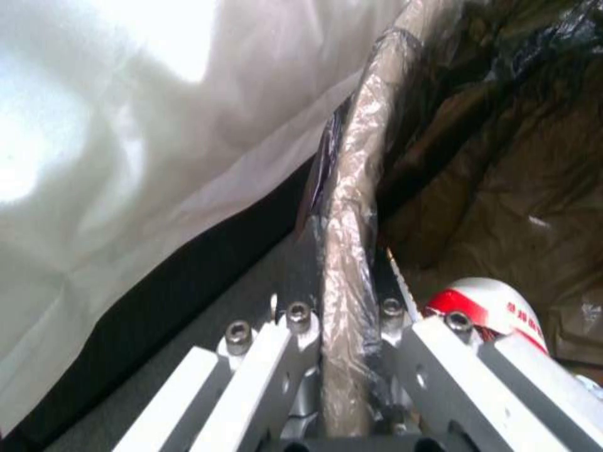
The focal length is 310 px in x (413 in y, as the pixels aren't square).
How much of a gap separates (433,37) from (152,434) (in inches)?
5.96

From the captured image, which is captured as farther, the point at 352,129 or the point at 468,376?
the point at 352,129

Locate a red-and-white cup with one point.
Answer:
[496, 307]

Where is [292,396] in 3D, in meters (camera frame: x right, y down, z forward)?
(-0.002, 0.038, 0.093)

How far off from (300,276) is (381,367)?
0.037 metres

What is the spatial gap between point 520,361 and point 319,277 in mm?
61

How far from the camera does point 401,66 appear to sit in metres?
0.125

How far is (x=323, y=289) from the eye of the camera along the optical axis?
10.4 cm

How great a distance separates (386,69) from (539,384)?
0.094 metres

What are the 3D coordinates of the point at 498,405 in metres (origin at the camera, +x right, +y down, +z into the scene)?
(0.043, 0.029, 0.066)

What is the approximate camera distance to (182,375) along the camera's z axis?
0.269 ft

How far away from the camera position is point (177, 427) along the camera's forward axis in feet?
0.234

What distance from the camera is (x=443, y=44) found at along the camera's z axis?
147 mm

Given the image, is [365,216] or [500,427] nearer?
[500,427]

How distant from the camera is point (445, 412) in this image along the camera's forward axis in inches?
3.05

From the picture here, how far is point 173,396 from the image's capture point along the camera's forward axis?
0.252ft

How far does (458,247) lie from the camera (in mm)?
228
